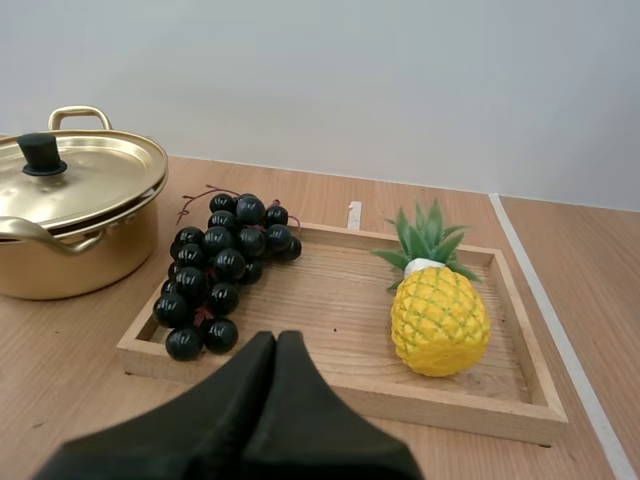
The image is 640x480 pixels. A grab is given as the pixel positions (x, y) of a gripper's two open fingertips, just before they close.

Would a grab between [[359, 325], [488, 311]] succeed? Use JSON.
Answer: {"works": true}

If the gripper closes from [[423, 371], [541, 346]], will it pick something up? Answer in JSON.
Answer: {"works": false, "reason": "slips"}

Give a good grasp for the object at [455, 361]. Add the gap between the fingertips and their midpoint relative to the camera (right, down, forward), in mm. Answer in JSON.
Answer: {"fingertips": [[366, 263], [487, 267]], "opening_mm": 89, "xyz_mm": [75, 15, 278]}

